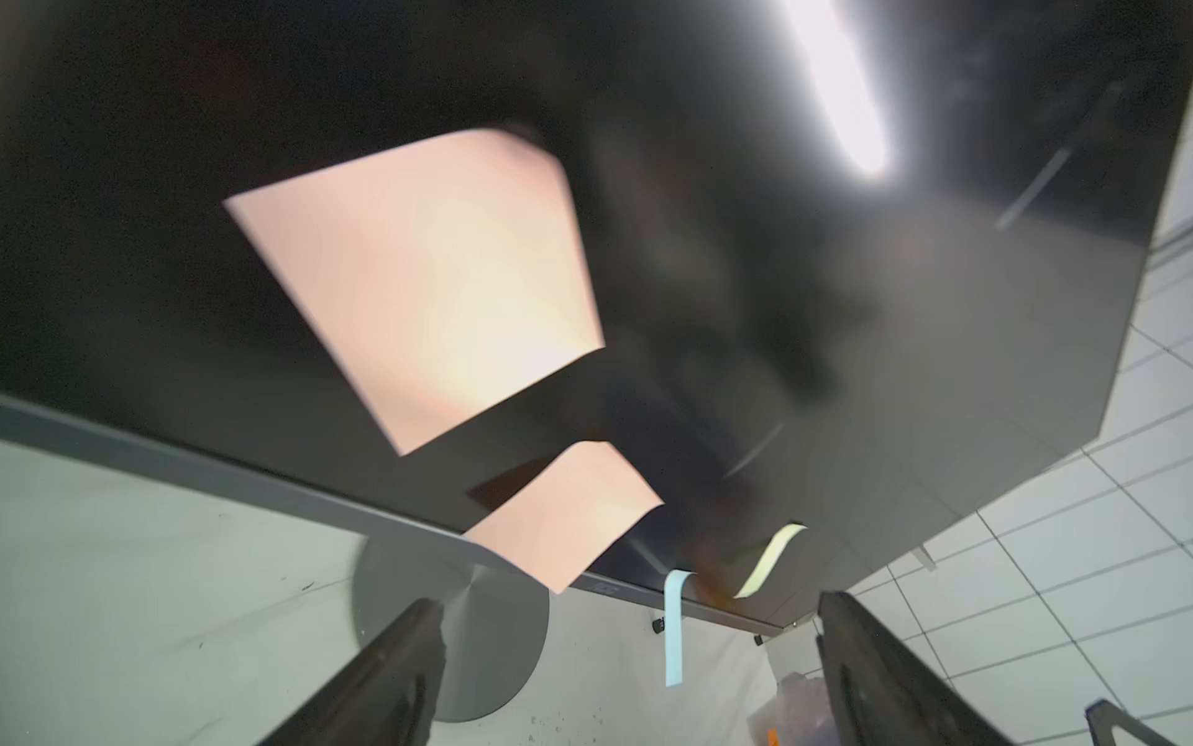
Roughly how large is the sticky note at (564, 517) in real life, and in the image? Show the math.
Physical span ≈ 7.7 cm
Edge pixels: (512, 563), (628, 462)
Span in pixels = √((628 − 512)² + (563 − 462)²) = 154 px
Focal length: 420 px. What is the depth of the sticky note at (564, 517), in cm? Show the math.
Distance from the camera = focal length × physical span ÷ span in pixels = 420 × 7.7 ÷ 154 = 21.0 cm
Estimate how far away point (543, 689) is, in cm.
42.0
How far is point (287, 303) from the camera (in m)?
0.12
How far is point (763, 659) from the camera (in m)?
0.77
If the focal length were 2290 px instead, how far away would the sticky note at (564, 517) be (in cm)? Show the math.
Distance from the camera = focal length × physical span ÷ span in pixels = 2290 × 7.7 ÷ 154 = 114.5 cm
